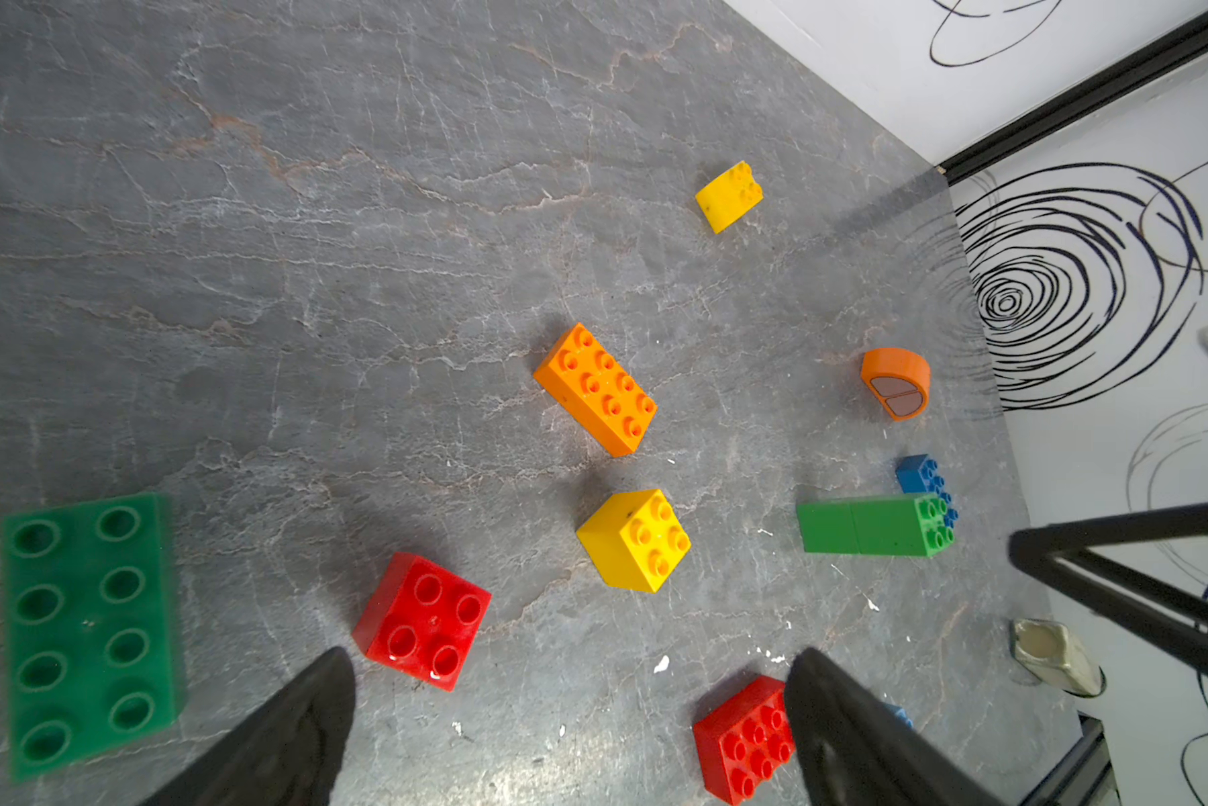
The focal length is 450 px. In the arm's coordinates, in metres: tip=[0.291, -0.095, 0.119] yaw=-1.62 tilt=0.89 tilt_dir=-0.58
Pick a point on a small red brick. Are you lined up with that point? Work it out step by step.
Small red brick: at (421, 620)
Spot straight below the gripper: (465, 617)
Offset right in the picture ≈ -0.014 m
Offset up in the picture ≈ 0.000 m
Picture right, in the arm's axes = (cos(yaw), sin(yaw)) = (cos(-1.62), sin(-1.62)) = (-0.049, -0.999)
Picture up, in the arm's axes = (-sin(yaw), cos(yaw)) = (0.999, -0.049)
Move = offset right · picture right + offset up · picture up = -0.014 · (-0.049, -0.999) + 0.000 · (0.999, -0.049) = (0.001, 0.014) m
Goal = tip + move = (0.291, -0.095) + (0.001, 0.014) = (0.292, -0.081) m
Distance to move = √(0.001² + 0.014²) = 0.014 m
Lined up (within 0.02 m)? 0.014 < 0.02, so yes
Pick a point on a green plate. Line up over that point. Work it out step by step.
Green plate: at (92, 627)
Spot straight below the gripper: (465, 617)
Offset right in the picture ≈ -0.097 m
Offset up in the picture ≈ 0.003 m
Picture right, in the arm's axes = (cos(yaw), sin(yaw)) = (cos(-1.62), sin(-1.62)) = (-0.049, -0.999)
Picture up, in the arm's axes = (-sin(yaw), cos(yaw)) = (0.999, -0.049)
Move = offset right · picture right + offset up · picture up = -0.097 · (-0.049, -0.999) + 0.003 · (0.999, -0.049) = (0.008, 0.097) m
Goal = tip + move = (0.291, -0.095) + (0.008, 0.097) = (0.299, 0.002) m
Distance to move = √(0.008² + 0.097²) = 0.097 m
Lined up before moving (within 0.02 m)? 0.097 ≥ 0.02, so no
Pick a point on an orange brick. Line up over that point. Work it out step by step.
Orange brick: at (596, 387)
Spot straight below the gripper: (465, 617)
Offset right in the picture ≈ 0.069 m
Offset up in the picture ≈ 0.094 m
Picture right, in the arm's axes = (cos(yaw), sin(yaw)) = (cos(-1.62), sin(-1.62)) = (-0.049, -0.999)
Picture up, in the arm's axes = (-sin(yaw), cos(yaw)) = (0.999, -0.049)
Move = offset right · picture right + offset up · picture up = 0.069 · (-0.049, -0.999) + 0.094 · (0.999, -0.049) = (0.091, -0.074) m
Goal = tip + move = (0.291, -0.095) + (0.091, -0.074) = (0.382, -0.169) m
Distance to move = √(0.091² + (-0.074)²) = 0.117 m
Lined up before moving (within 0.02 m)? 0.117 ≥ 0.02, so no
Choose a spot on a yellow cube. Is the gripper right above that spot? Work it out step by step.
Yellow cube: at (634, 540)
Spot straight below the gripper: (465, 617)
Offset right in the picture ≈ 0.077 m
Offset up in the picture ≈ 0.024 m
Picture right, in the arm's axes = (cos(yaw), sin(yaw)) = (cos(-1.62), sin(-1.62)) = (-0.049, -0.999)
Picture up, in the arm's axes = (-sin(yaw), cos(yaw)) = (0.999, -0.049)
Move = offset right · picture right + offset up · picture up = 0.077 · (-0.049, -0.999) + 0.024 · (0.999, -0.049) = (0.020, -0.078) m
Goal = tip + move = (0.291, -0.095) + (0.020, -0.078) = (0.311, -0.173) m
Distance to move = √(0.020² + (-0.078)²) = 0.081 m
Lined up (within 0.02 m)? 0.081 ≥ 0.02, so no
